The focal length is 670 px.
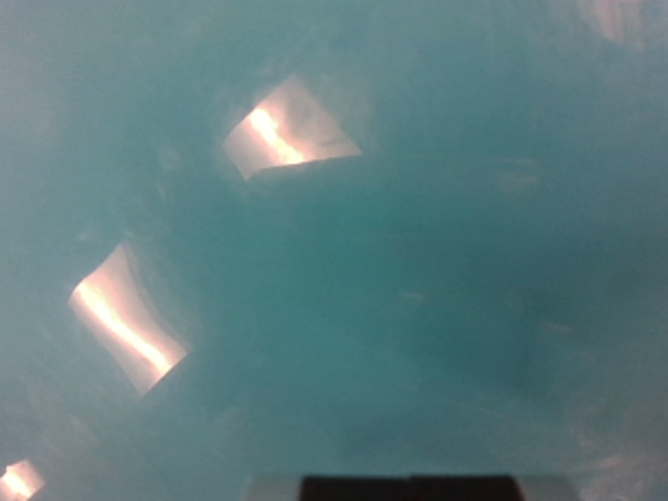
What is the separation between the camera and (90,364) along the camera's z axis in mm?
103

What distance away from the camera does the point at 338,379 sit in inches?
3.46

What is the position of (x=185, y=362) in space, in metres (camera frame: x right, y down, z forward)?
(-0.021, 0.016, 0.096)

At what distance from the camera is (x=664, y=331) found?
72mm

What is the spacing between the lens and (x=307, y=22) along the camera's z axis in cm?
8.0

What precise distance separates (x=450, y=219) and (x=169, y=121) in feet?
0.129

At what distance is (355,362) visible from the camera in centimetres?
8.6

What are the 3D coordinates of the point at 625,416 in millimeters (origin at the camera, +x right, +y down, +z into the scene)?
(34, 19, 77)

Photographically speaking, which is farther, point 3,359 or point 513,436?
point 3,359

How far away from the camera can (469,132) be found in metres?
0.076

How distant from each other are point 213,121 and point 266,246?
0.017 m

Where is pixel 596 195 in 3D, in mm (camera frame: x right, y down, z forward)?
(28, -6, 72)

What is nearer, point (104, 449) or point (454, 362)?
point (454, 362)

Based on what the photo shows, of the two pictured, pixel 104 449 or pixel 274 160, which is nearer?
pixel 274 160

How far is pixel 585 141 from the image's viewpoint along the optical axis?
0.071 meters

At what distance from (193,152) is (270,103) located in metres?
0.013

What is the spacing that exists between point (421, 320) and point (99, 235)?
48mm

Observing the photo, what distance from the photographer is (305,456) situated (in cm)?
9.2

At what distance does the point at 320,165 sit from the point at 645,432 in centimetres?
4.9

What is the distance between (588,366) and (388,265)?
0.026 m

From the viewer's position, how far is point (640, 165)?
0.230ft
